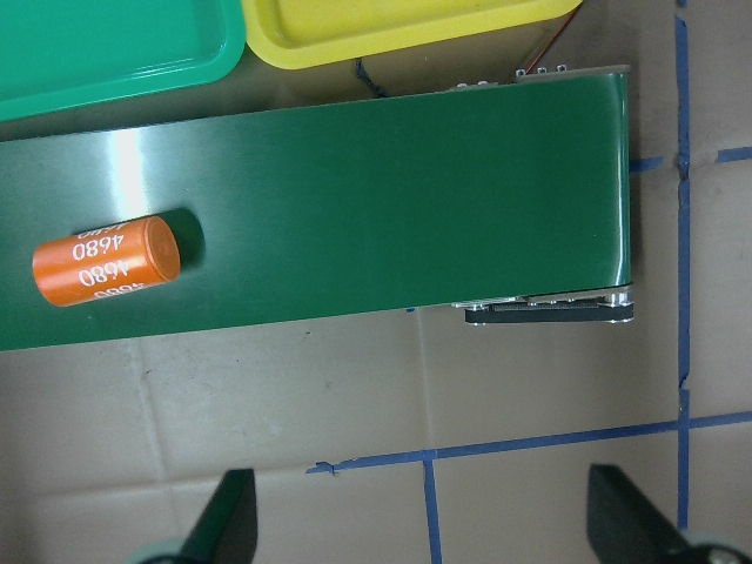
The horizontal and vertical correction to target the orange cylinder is 17.8 centimeters left and 5.6 centimeters up.
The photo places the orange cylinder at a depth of 35.5 centimeters.
